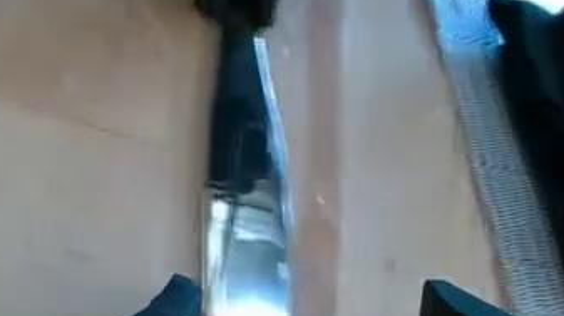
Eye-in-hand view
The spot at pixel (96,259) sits 10.1 centimetres from the camera.
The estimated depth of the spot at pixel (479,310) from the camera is 8.7 centimetres.
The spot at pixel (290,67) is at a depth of 15.0 centimetres.
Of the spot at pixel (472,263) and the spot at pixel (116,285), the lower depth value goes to the spot at pixel (116,285).
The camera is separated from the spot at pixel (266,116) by 13.8 centimetres.
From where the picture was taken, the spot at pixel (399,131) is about 15.2 centimetres away.
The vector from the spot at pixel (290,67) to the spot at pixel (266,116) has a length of 2.0 centimetres.
